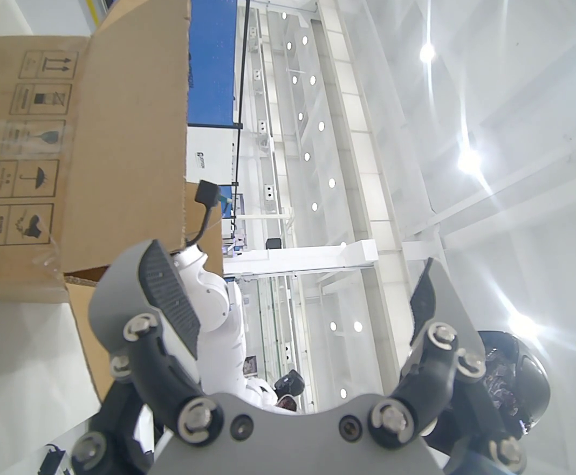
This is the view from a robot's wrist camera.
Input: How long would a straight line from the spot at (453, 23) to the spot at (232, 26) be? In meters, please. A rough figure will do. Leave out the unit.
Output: 3.90
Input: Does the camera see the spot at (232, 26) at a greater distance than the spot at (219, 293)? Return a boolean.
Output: True
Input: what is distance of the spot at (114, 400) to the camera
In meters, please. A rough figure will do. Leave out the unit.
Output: 0.07
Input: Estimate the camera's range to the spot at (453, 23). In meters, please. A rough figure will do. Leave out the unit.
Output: 3.82
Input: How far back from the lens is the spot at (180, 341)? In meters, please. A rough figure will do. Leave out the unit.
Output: 0.08
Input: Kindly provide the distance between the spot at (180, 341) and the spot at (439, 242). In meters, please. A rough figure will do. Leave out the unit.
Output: 5.14
